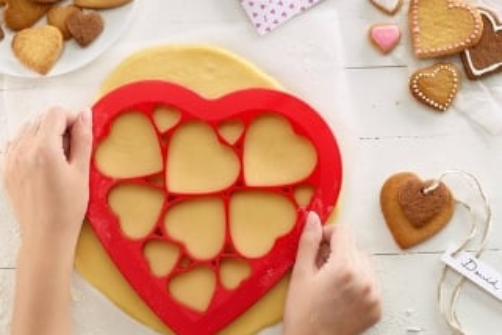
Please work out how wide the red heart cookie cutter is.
about 0.24 meters
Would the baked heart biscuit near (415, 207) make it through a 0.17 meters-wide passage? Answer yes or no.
yes
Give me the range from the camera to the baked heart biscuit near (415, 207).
about 1.37 meters
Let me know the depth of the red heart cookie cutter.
about 1.38 meters
